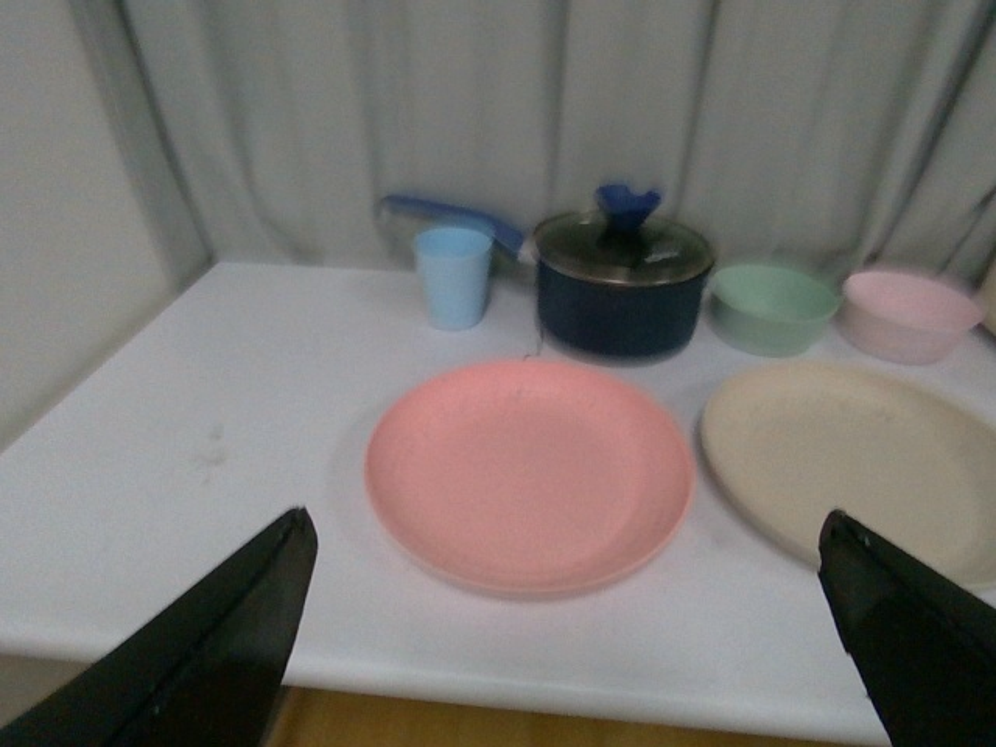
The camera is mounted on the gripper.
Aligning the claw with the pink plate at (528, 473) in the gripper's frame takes 1.4 cm to the right and 21.8 cm down.
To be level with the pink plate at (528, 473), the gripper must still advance 28.6 cm.
